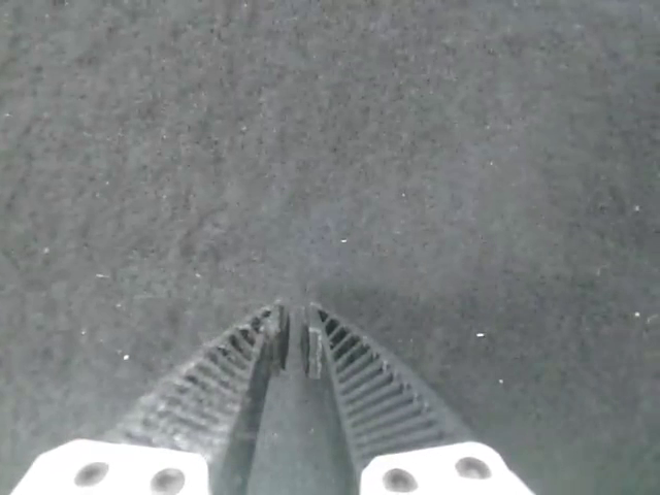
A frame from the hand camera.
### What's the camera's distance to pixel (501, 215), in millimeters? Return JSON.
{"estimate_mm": 146}

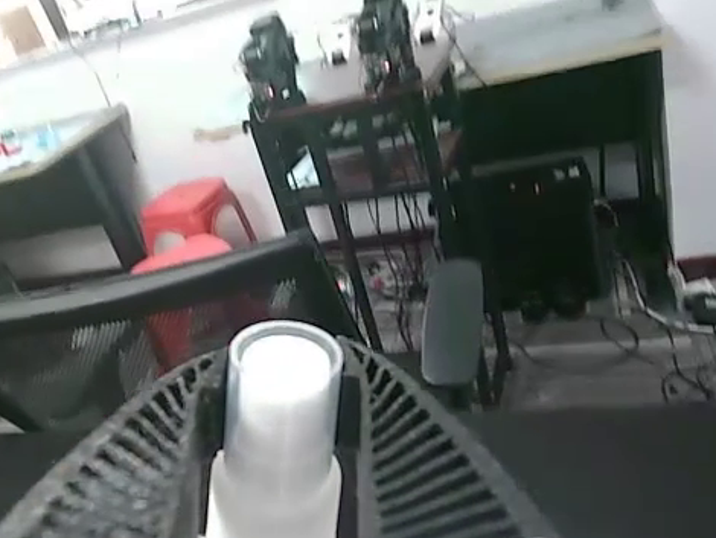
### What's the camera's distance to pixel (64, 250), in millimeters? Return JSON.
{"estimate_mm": 2188}

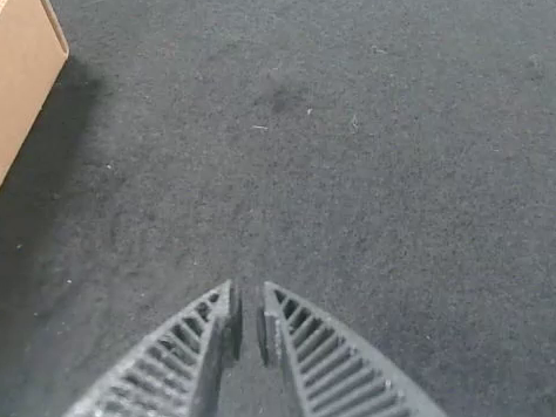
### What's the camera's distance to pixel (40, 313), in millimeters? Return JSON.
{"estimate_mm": 202}

